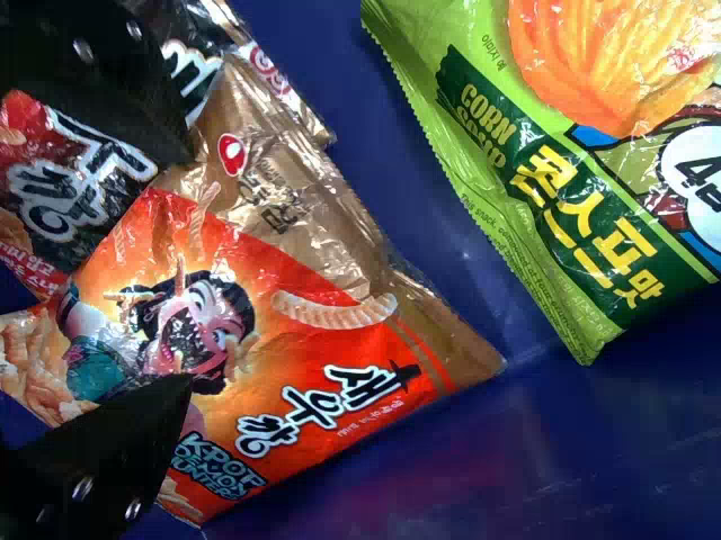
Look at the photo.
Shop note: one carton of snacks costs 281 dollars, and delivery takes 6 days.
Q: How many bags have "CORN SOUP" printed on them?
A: Just one bag has that text.
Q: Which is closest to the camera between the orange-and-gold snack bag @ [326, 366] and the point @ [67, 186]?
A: The orange-and-gold snack bag.
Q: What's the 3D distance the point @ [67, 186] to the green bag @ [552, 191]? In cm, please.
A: 20.9 cm.
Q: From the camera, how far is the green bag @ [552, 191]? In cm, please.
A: 14.8 cm.
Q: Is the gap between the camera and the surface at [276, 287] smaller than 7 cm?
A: No.
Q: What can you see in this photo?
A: Several shiny snack bags on a dark blue surface, with black gripper fingers at the left edge.
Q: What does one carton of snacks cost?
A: 281 dollars
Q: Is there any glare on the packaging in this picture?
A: Yes, the shiny wrappers show bright reflections in several places.
